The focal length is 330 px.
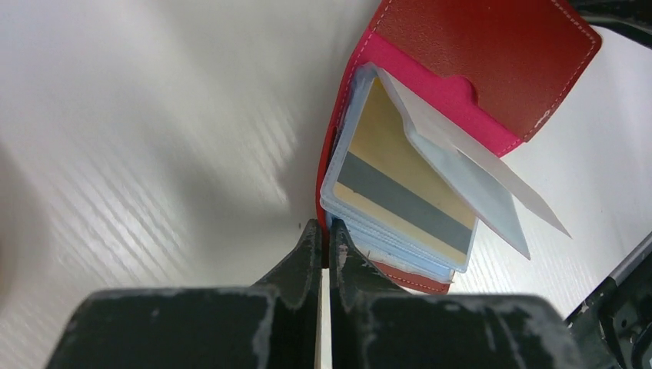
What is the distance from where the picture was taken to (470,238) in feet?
0.544

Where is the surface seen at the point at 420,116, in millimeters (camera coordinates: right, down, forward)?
(36, -28, 133)

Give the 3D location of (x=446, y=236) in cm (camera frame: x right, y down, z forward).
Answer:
(5.5, 2.4, 15.8)

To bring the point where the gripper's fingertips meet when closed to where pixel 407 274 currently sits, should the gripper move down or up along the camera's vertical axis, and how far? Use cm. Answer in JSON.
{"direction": "down", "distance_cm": 2.4}

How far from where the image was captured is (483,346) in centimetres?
3.0

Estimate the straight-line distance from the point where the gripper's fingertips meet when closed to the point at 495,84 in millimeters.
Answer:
103

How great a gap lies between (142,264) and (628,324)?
327mm

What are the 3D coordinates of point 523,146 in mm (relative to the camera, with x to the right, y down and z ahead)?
(115, -23, 197)

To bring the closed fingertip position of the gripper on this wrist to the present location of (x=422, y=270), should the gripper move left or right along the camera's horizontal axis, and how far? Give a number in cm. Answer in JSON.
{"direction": "right", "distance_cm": 4.6}

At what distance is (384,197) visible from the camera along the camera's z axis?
0.142 meters

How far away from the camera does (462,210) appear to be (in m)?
0.162

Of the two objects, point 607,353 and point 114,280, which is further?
point 607,353

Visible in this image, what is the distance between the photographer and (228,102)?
135 millimetres

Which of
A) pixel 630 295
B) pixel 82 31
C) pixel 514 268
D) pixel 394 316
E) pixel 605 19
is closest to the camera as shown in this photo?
pixel 394 316

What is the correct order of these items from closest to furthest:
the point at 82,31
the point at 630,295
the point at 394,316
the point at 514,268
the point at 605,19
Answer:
the point at 394,316 < the point at 82,31 < the point at 605,19 < the point at 514,268 < the point at 630,295

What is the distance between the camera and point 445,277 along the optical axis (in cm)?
16.5

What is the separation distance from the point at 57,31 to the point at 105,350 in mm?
130

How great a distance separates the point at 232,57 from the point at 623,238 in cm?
29.5

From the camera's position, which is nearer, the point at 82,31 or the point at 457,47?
the point at 82,31

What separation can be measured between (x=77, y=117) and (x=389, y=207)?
0.123 meters

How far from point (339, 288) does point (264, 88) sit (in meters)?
0.096

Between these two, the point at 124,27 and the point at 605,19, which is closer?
the point at 124,27

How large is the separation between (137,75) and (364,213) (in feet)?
0.334

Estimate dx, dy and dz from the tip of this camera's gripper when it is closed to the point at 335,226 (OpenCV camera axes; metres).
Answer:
(0.004, -0.003, -0.021)

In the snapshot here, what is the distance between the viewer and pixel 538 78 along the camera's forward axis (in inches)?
6.16

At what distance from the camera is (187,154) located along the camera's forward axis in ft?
0.433

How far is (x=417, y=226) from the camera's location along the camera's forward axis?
0.150 m
